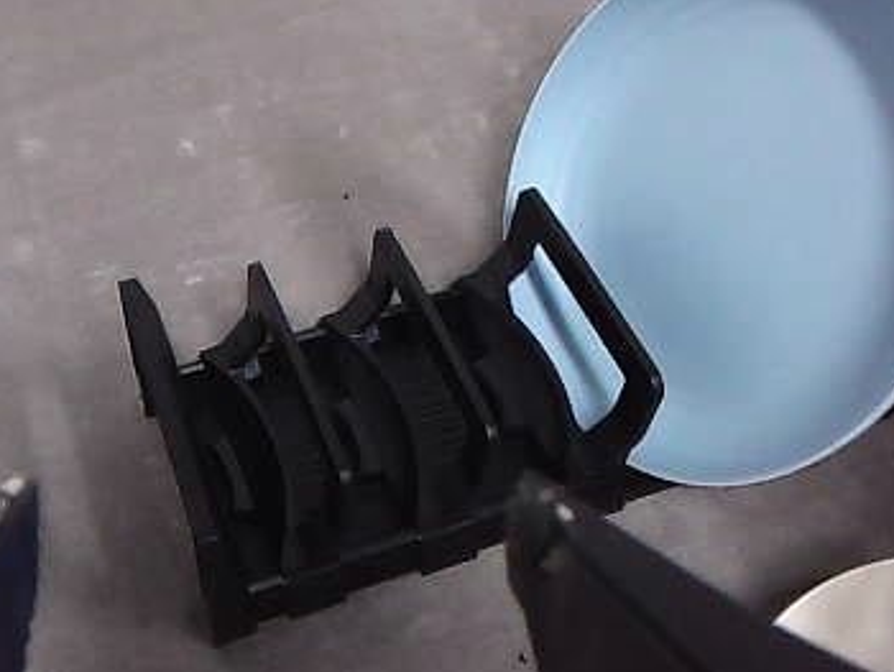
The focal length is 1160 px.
The rack @ (333, 435) stays put; if you carried the blue plate @ (744, 205) there, would you move it right or left across the image? left
With a forward move of 0.45 m, do the fingertips end up beyond where they'd be level with the blue plate @ (744, 205)? yes
To put the blue plate @ (744, 205) at the rack @ (333, 435), which way in the frame must it move? Answer with up or down. down
Would a 0.3 m forward shift leave the gripper's fingertips beyond the rack @ (333, 435)? yes
